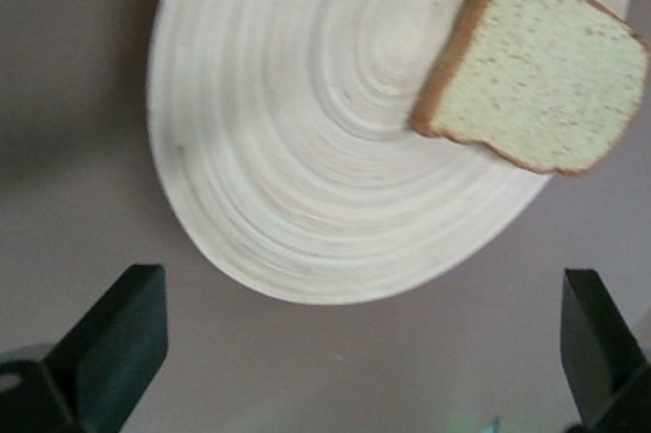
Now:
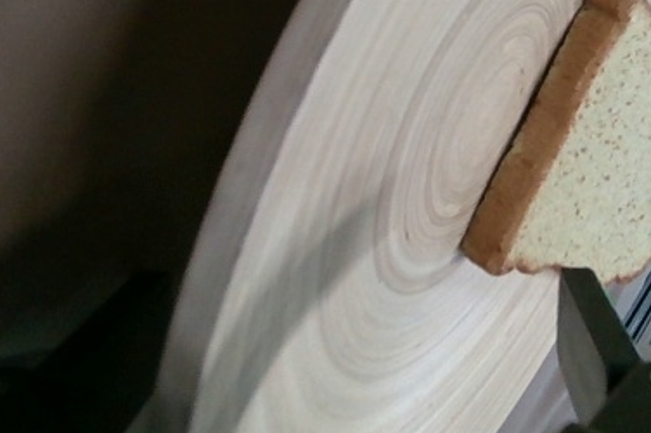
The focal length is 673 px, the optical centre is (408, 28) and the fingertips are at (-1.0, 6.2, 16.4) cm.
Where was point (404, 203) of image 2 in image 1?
[337, 72]
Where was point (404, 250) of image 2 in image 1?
[347, 105]
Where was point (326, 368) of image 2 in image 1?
[286, 151]
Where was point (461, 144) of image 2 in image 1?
[385, 45]
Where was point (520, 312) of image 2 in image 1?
[480, 187]
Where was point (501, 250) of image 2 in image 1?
[426, 120]
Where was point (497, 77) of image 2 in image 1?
[408, 4]
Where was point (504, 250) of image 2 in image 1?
[428, 119]
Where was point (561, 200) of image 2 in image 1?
[477, 93]
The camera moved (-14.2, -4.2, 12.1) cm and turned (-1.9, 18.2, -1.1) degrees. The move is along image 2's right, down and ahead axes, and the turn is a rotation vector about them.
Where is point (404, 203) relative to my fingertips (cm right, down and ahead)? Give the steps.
Same point in image 1: (337, 72)
Lens distortion: small
Corrected for the turn = (337, 72) rotated by (1.9, -18.2, 1.1) degrees = (105, 49)
Parallax in x = 105 − 404 = -299 px
Pixels from centre = 105 − 408 = -303 px
Depth = (focal length × move right − pixels from centre × move ahead) ÷ parallax = (673 × (-14.2) − (-303) × 12.1) ÷ (-299) = (-9556.6 − (-3666.3)) ÷ (-299) = -5890.3 ÷ (-299) = 19.7 cm
Right of the camera = (x − centre x) × depth ÷ focal length = (404 − 408) × 19.7 ÷ 673 = -0.1 cm
Down from the camera = (y − centre y) × depth ÷ focal length = (203 − 28) × 19.7 ÷ 673 = 5.1 cm
From the fingertips = (right, down, depth) − fingertips = (-0.1, 5.1, 19.7) − (-1.0, 6.2, 16.4) = (0.9, -1.1, 3.3) cm
If I closed now, would that point be between the fingertips? no
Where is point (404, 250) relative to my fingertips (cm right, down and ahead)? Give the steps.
Same point in image 1: (347, 105)
Lens distortion: small
Corrected for the turn = (347, 105) rotated by (1.9, -18.2, 1.1) degrees = (116, 84)
Parallax in x = 116 − 404 = -288 px
Pixels from centre = 116 − 408 = -292 px
Depth = (focal length × move right − pixels from centre × move ahead) ÷ parallax = (673 × (-14.2) − (-292) × 12.1) ÷ (-288) = (-9556.6 − (-3533.2)) ÷ (-288) = -6023.4 ÷ (-288) = 20.9 cm
Right of the camera = (x − centre x) × depth ÷ focal length = (404 − 408) × 20.9 ÷ 673 = -0.1 cm
Down from the camera = (y − centre y) × depth ÷ focal length = (250 − 28) × 20.9 ÷ 673 = 6.9 cm
From the fingertips = (right, down, depth) − fingertips = (-0.1, 6.9, 20.9) − (-1.0, 6.2, 16.4) = (0.9, 0.7, 4.5) cm
If I closed now, would that point be between the fingertips? no
